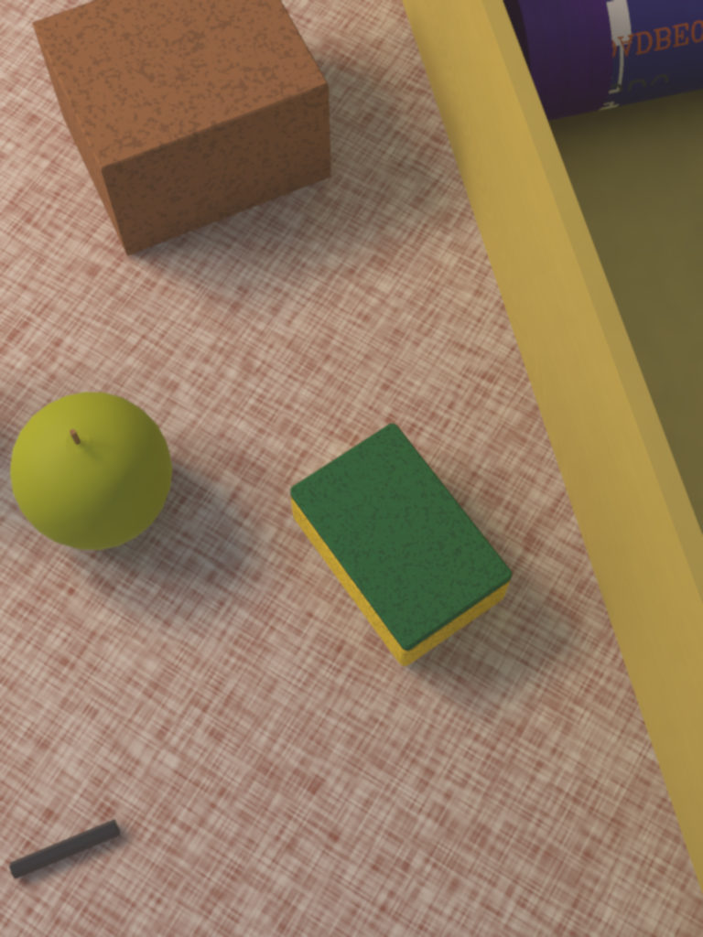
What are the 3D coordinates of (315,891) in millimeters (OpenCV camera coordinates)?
(-15, 170, 515)

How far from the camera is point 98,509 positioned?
0.522 meters

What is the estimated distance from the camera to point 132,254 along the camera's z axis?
0.628 meters

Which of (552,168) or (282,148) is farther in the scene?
(282,148)

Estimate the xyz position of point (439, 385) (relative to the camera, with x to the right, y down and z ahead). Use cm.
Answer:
(4.1, -3.9, 60.1)

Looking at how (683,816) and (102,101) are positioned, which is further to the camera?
(102,101)

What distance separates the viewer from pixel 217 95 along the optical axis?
0.575 metres

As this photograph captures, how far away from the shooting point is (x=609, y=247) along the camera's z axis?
2.053 feet

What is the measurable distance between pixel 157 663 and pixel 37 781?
6.9 cm

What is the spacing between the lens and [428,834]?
1.717ft

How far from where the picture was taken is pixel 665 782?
0.530 m

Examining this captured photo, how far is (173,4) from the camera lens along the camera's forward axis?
23.43 inches

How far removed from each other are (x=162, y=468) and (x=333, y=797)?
6.07 inches

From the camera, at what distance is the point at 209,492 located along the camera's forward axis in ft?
1.904

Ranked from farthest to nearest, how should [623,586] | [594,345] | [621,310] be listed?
[621,310] → [623,586] → [594,345]

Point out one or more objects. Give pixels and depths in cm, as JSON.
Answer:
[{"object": "box", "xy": [187, 108], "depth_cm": 57.3}]

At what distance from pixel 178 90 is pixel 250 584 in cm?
22.4

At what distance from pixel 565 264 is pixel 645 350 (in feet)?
0.385
